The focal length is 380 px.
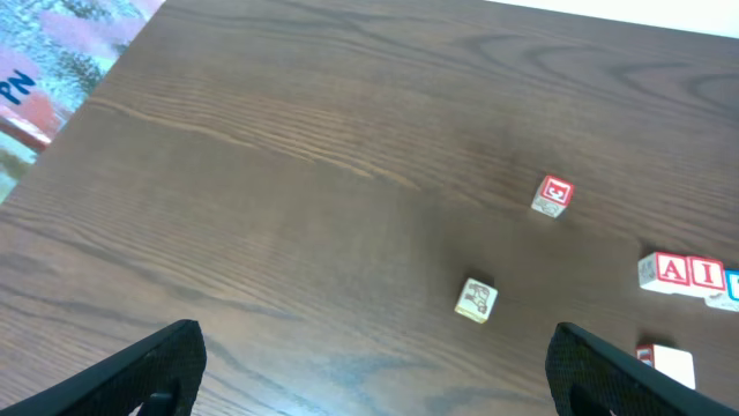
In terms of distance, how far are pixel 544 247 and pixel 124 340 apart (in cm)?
46.3

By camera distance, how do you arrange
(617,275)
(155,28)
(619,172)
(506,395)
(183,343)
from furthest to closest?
(155,28) → (619,172) → (617,275) → (506,395) → (183,343)

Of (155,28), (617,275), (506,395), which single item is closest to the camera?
(506,395)

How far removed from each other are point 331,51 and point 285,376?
437mm

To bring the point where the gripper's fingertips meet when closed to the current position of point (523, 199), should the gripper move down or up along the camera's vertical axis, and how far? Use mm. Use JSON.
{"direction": "up", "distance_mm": 44}

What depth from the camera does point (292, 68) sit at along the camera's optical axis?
1.778 feet

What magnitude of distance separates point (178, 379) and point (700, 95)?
0.635 meters

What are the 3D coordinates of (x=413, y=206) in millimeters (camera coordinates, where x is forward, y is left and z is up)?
(438, -48, 2)

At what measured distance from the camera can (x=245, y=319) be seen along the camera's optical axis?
397 mm

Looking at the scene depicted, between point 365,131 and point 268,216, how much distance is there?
0.538ft

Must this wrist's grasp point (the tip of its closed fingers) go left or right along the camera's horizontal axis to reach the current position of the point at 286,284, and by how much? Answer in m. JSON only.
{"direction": "left", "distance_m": 0.092}

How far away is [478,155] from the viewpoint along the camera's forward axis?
46.1 centimetres

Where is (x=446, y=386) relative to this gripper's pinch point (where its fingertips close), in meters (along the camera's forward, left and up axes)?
(0.263, -0.072, -0.137)

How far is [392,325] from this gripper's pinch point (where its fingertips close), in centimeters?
30.3

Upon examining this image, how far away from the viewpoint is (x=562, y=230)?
1.359 ft

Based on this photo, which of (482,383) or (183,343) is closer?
(183,343)

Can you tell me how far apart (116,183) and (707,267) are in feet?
2.200

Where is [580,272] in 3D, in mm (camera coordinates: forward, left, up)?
(394, -219, -67)

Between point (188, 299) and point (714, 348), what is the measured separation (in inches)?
20.96

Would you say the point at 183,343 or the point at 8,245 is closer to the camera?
the point at 183,343

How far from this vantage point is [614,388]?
69 millimetres

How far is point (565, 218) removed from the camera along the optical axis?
16.50 inches

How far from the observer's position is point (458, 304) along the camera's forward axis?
1.184 ft

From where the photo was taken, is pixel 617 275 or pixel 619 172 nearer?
pixel 617 275

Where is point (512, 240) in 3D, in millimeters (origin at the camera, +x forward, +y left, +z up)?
(413, -154, -36)

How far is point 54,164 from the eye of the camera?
0.499 meters

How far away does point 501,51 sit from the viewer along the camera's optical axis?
52.9 cm
